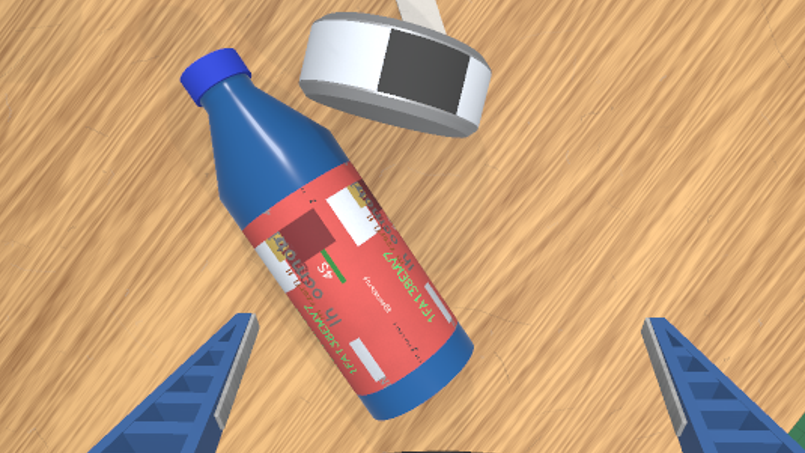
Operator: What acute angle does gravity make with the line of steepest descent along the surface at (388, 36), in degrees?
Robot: 85 deg
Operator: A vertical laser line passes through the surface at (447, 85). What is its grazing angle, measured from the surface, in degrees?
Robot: 57 deg
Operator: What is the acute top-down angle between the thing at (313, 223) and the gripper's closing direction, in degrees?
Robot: 56 deg
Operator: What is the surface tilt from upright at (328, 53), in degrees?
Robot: 50 deg
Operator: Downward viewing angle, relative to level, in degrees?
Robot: 85 deg
